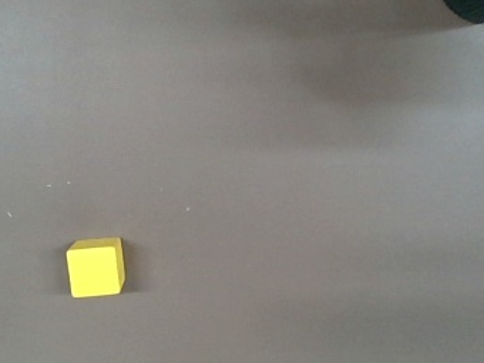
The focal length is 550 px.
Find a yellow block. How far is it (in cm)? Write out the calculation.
Position in the image: (96, 258)
Edges: (93, 240), (98, 295)
Apparent size = sqrt((98 - 93)^2 + (295 - 240)^2) = 55 px
Physical size ≈ 5.6 cm
Depth = focal length * physical size / apparent size = 550 * 5.6 / 55 = 56.0 cm
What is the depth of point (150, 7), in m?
0.572
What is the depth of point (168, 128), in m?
0.587
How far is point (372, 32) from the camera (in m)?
0.573
